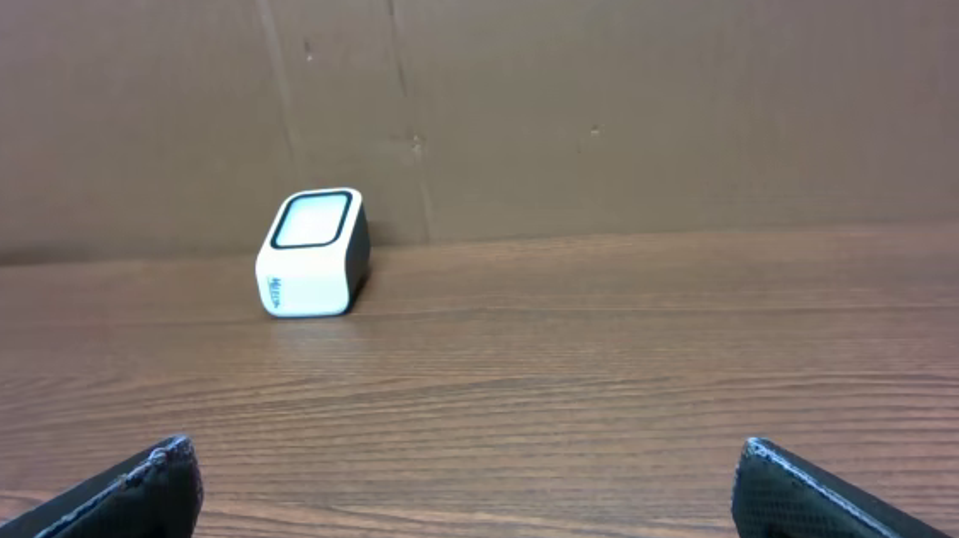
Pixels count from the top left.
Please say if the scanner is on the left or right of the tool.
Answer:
left
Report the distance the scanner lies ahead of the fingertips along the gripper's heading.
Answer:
39.7 cm
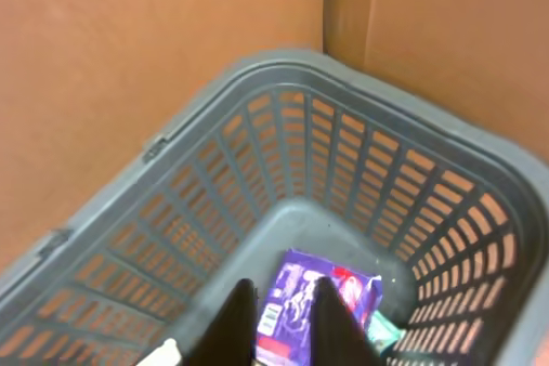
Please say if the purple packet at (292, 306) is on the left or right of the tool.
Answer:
right
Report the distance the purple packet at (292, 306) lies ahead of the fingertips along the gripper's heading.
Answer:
22.3 cm
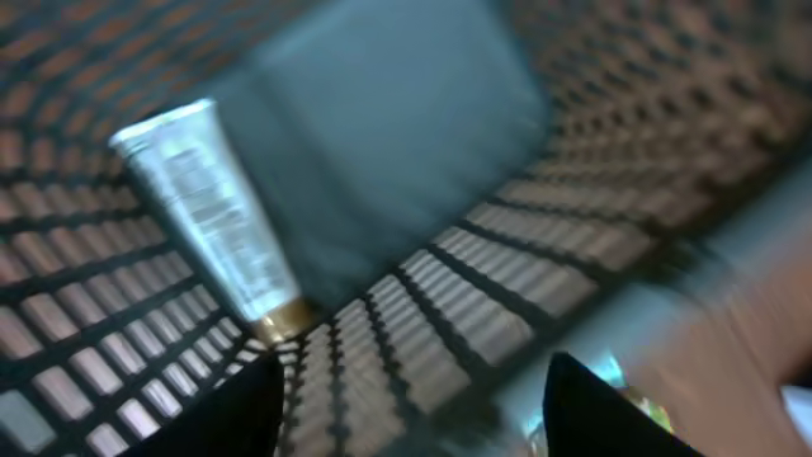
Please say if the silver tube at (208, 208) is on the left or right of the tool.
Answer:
left
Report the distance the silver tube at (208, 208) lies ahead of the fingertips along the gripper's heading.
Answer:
22.8 cm
